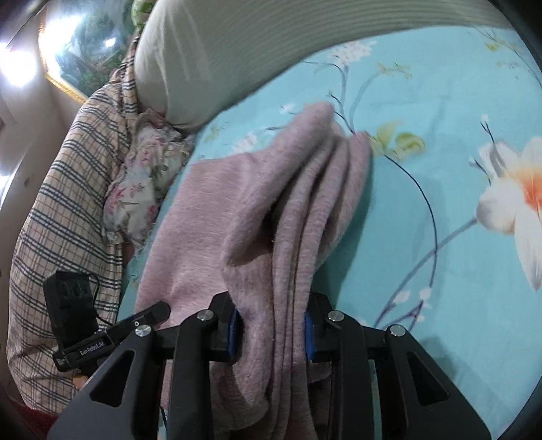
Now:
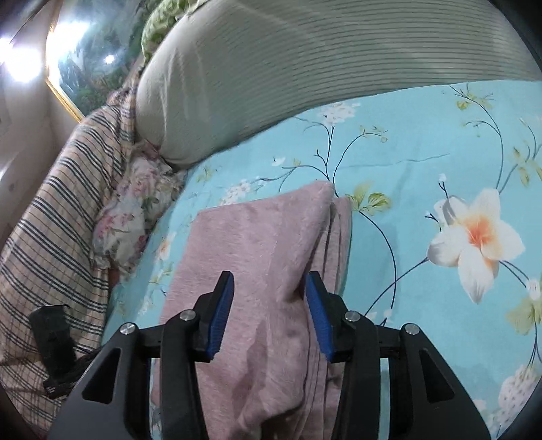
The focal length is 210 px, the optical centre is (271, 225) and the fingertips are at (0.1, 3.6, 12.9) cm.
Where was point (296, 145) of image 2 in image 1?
[306, 89]
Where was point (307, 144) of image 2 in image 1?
[318, 87]
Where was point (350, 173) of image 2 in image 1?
[372, 112]
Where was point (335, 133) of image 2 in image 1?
[350, 72]
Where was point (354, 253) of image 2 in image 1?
[380, 208]
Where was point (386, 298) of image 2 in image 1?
[424, 272]
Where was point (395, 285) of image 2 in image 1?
[435, 256]
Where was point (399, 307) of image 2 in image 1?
[440, 286]
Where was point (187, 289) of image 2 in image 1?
[173, 253]
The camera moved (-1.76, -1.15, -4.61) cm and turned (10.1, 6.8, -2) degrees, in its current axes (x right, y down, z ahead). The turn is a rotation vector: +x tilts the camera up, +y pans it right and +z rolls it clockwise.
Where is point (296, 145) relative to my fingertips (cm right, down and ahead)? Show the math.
Same point in image 1: (306, 89)
Lens distortion: too large to triangulate
Depth by eye ≈ 33.4 cm
Right of the camera ≈ 4.3 cm
Down from the camera ≈ -13.4 cm
Offset = (right, down, depth) - fingertips = (4.3, -13.4, 33.4) - (0.1, 3.6, 12.9) = (4.2, -17.0, 20.5) cm
Is that point where the fingertips would close? no
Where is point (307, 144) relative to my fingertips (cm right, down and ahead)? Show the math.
Same point in image 1: (318, 87)
Lens distortion: too large to triangulate
Depth by eye ≈ 32.0 cm
Right of the camera ≈ 5.8 cm
Down from the camera ≈ -13.1 cm
Offset = (right, down, depth) - fingertips = (5.8, -13.1, 32.0) - (0.1, 3.6, 12.9) = (5.7, -16.7, 19.1) cm
Is that point where the fingertips would close? no
